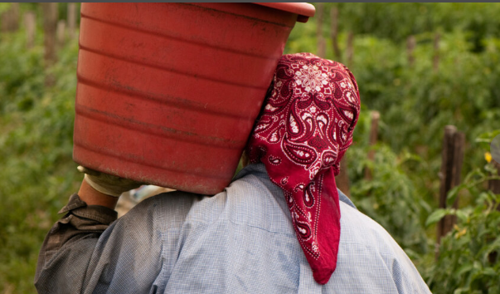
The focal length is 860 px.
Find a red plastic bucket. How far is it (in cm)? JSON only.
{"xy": [174, 86], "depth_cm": 160.0}
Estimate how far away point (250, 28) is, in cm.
160.0
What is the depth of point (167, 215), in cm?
170.7
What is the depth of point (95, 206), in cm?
176.8
